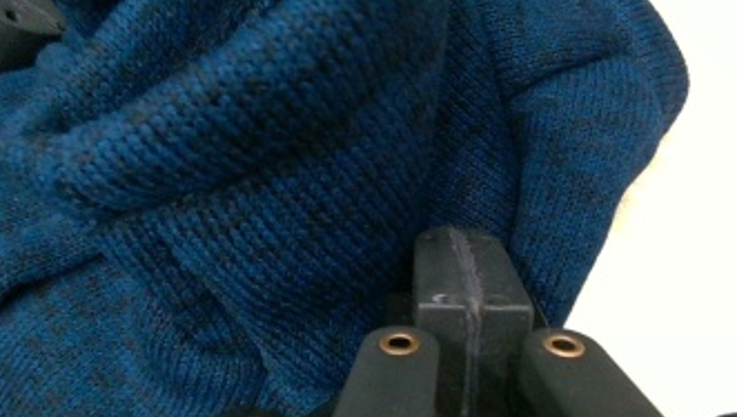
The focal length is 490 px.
How far does pixel column 243, row 204 lie from the point of view of this shot? In cm, please. -> 10.5 cm
what is distance of pixel column 499, row 172 to the camera
In cm, please. -> 13.7 cm
Give me the range from the camera to pixel column 248, row 70. In cm, please. -> 8.9 cm
Is pixel column 306, row 395 or is pixel column 573, row 389 the farther one from the camera? -> Pixel column 306, row 395
